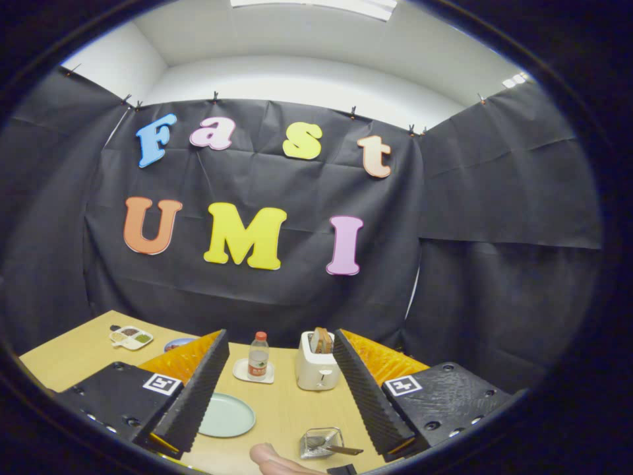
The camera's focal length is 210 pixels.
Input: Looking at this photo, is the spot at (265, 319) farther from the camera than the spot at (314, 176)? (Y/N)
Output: N
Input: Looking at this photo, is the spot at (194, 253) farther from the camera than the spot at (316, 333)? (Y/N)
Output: Y
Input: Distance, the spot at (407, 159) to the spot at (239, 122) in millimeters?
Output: approximately 992 millimeters
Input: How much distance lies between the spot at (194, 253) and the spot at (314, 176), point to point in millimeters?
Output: approximately 707 millimeters
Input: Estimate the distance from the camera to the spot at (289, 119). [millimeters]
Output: approximately 1024 millimeters
